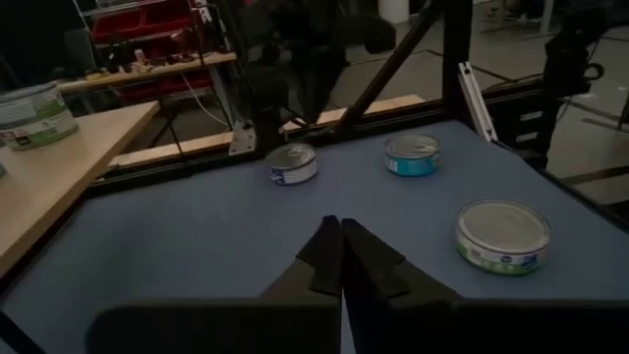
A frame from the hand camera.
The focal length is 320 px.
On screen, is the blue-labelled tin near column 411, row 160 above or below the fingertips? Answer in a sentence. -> The blue-labelled tin near column 411, row 160 appears above the fingertips in the shot.
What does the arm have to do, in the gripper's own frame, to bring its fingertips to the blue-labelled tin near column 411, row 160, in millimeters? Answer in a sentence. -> Using the gripper's own axes, the move from the fingertips to the blue-labelled tin near column 411, row 160 is 127 millimeters to the right, 77 millimeters down and 350 millimeters forward.
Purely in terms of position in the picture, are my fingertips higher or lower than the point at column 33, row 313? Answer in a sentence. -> In the picture, the fingertips appear higher than the point at column 33, row 313.
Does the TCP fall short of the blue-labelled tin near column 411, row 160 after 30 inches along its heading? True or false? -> false
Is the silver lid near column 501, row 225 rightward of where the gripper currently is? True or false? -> true
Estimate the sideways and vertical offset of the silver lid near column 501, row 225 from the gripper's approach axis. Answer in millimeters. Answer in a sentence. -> To center the silver lid near column 501, row 225 on the tool axis, the gripper moves 175 millimeters to the right and 96 millimeters down.
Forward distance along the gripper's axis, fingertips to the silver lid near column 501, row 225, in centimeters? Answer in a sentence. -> Depth-wise, along the approach, the silver lid near column 501, row 225 lies in front of the fingers by 18.7 centimeters.
